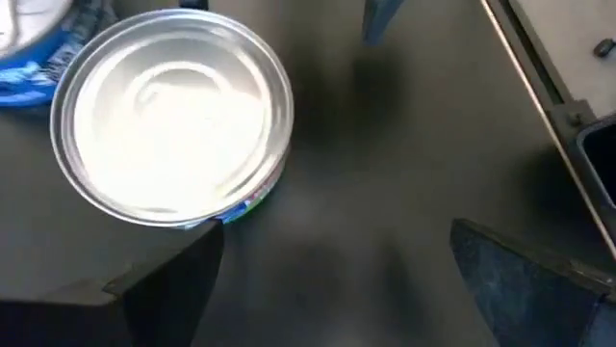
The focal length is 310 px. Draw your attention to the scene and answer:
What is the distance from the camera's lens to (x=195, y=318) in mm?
87

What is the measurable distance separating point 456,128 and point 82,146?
16.8 cm

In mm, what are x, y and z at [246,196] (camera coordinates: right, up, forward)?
(-23, -7, 114)

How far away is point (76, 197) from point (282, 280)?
99 millimetres

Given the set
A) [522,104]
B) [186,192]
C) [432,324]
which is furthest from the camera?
[522,104]

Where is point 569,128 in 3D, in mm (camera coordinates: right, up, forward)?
(137, 25, 164)

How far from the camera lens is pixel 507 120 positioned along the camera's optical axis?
6.58 inches

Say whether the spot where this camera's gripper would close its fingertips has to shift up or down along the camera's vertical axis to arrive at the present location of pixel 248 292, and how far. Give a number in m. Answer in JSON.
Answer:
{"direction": "down", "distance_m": 0.031}

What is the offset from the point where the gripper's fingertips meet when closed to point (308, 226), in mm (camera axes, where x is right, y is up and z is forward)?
(-11, -4, 34)

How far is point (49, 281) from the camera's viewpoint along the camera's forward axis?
12.8 cm

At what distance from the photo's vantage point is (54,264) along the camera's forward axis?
13.0cm

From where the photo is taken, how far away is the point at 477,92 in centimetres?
17.0

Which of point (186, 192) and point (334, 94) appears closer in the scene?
point (186, 192)

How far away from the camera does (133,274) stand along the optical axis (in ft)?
0.216

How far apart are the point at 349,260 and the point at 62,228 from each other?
0.127 metres

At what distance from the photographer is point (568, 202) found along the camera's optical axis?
158mm

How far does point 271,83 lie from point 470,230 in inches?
3.42

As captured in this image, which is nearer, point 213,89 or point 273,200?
point 213,89

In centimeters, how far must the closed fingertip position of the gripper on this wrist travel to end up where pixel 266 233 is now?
4.4

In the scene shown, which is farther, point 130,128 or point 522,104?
point 522,104

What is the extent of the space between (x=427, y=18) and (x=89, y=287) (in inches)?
7.78

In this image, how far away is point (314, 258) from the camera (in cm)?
14.0

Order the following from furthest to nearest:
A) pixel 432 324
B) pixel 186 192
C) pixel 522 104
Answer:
pixel 522 104 → pixel 432 324 → pixel 186 192

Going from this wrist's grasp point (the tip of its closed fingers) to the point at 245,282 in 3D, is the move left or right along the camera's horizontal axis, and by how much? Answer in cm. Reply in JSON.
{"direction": "left", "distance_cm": 3.8}

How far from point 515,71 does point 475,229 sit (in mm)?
129

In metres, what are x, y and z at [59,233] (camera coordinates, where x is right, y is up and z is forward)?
(-0.109, -0.025, 0.134)

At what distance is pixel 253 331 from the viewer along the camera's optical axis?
0.429 ft
